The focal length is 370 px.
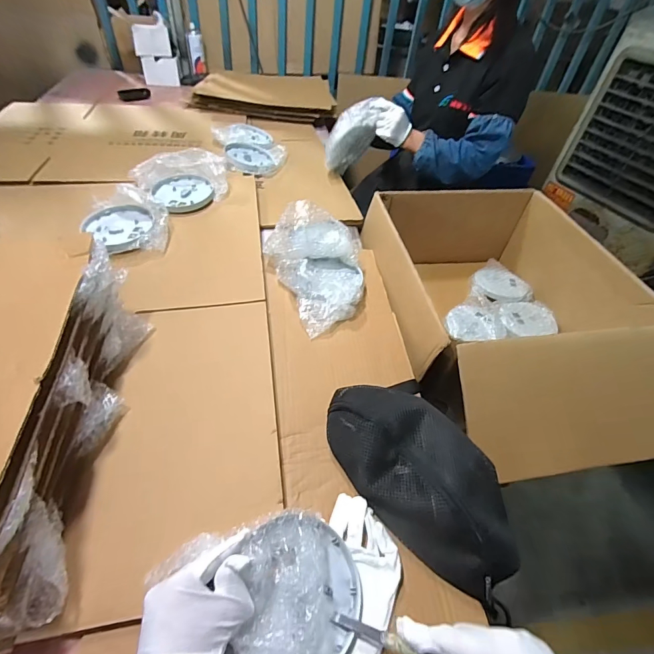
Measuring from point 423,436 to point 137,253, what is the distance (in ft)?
1.909

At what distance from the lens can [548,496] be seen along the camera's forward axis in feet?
3.694

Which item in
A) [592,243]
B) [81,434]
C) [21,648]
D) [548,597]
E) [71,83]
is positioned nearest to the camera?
[21,648]

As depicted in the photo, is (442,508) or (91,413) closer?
(442,508)

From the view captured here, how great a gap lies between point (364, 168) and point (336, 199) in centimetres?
65.9

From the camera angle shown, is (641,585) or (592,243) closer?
(592,243)

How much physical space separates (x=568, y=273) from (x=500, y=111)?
1.374 ft

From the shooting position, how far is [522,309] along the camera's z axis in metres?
0.902

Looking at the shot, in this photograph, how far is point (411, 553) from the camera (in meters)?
0.428

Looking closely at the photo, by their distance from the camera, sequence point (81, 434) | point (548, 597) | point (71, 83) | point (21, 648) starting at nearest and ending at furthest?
1. point (21, 648)
2. point (81, 434)
3. point (548, 597)
4. point (71, 83)

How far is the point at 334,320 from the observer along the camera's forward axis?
65.2cm

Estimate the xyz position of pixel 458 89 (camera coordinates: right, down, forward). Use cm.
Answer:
(32.9, -59.1, 93.4)

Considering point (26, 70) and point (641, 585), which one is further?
point (26, 70)

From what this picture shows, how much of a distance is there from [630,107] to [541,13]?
1.768 ft

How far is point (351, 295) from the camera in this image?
2.143 feet

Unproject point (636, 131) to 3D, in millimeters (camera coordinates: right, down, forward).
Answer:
(1089, -686, 1316)

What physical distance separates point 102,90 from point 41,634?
1496mm

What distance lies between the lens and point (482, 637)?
0.308m

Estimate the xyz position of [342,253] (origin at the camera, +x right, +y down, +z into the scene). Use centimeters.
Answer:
(3.1, -14.4, 73.6)

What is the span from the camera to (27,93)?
1391mm

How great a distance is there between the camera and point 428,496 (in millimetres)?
422

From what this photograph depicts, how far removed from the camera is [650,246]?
1.409 m

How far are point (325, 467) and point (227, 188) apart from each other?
0.653 metres
